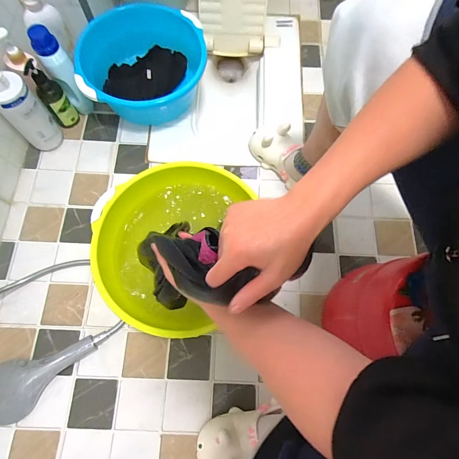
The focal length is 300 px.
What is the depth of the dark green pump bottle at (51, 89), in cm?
77.2
